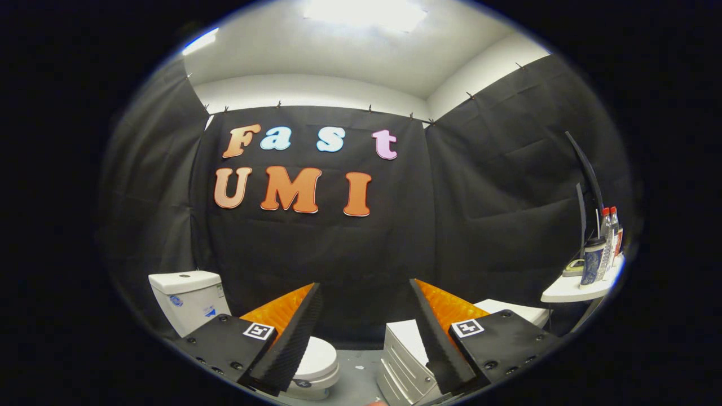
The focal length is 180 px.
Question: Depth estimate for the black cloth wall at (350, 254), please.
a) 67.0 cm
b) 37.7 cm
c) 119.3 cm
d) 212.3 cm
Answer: c

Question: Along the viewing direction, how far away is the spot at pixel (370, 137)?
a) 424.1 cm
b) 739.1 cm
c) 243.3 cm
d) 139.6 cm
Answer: d

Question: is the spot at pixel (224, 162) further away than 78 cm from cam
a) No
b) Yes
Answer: b

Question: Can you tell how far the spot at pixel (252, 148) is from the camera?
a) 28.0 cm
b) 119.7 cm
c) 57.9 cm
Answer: b

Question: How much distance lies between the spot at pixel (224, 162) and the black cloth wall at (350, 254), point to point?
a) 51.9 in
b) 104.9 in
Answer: a

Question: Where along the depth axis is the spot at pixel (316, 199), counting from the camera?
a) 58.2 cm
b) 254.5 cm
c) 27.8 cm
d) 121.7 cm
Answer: d

